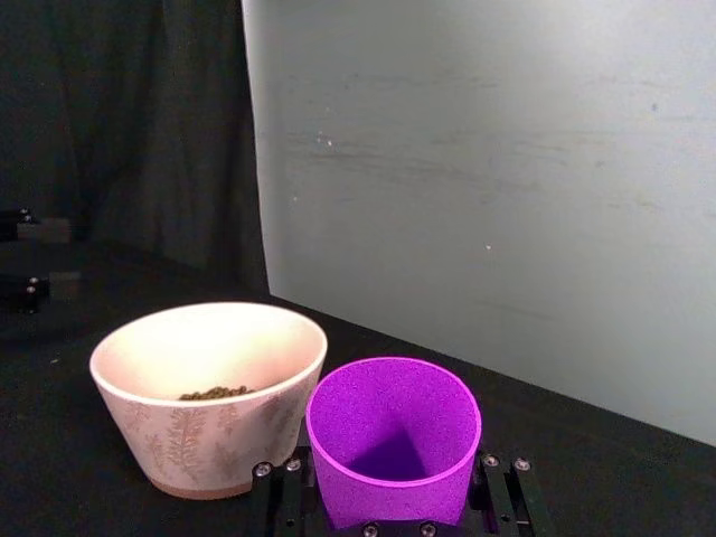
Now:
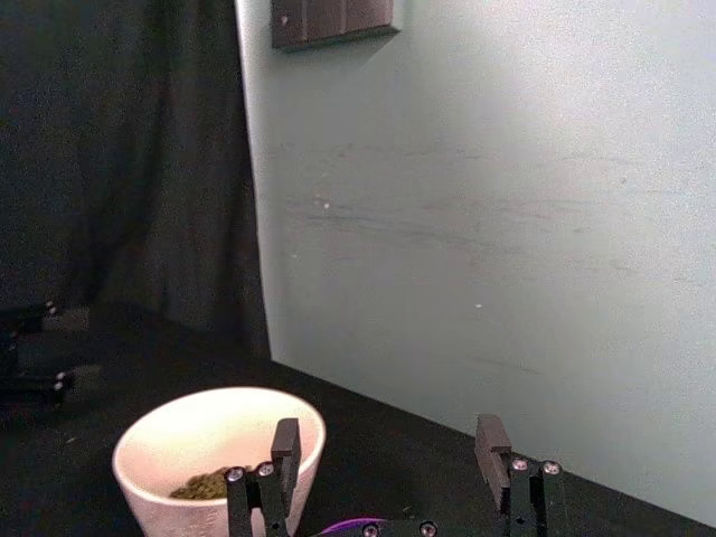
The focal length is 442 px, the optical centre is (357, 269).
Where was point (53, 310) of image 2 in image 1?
[28, 218]
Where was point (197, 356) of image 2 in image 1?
[192, 289]
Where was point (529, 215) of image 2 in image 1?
[548, 148]
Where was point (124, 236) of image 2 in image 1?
[116, 171]
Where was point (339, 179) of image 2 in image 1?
[343, 114]
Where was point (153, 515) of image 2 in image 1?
[134, 417]
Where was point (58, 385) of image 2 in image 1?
[31, 289]
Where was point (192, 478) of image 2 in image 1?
[183, 395]
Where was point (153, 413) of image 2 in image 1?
[139, 321]
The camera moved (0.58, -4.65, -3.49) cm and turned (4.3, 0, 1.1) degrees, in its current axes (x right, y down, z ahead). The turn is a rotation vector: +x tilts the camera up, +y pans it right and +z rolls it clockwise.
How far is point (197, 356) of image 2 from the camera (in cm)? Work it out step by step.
Same point in image 1: (192, 289)
Lens distortion: small
Corrected for the turn = (192, 289) rotated by (-4.3, 0, -1.1) degrees = (192, 326)
Parallax in y = 326 - 356 = -30 px
Pixels from centre = 326 - 269 = 57 px
Depth = (focal length * move down - pixels from centre * move ahead) / parallax = (442 * (-4.65) - 57 * (-3.49)) / (-30) = (-2055.3 - (-198.93)) / (-30) = -1856.37 / (-30) = 61.9 cm
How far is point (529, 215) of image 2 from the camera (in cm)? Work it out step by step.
Same point in image 1: (548, 148)
Lens distortion: small
Corrected for the turn = (548, 148) rotated by (-4.3, 0, -1.1) degrees = (543, 179)
Parallax in y = 179 - 215 = -36 px
Pixels from centre = 179 - 269 = -90 px
Depth = (focal length * move down - pixels from centre * move ahead) / parallax = (442 * (-4.65) - (-90) * (-3.49)) / (-36) = (-2055.3 - 314.1) / (-36) = -2369.4 / (-36) = 65.8 cm
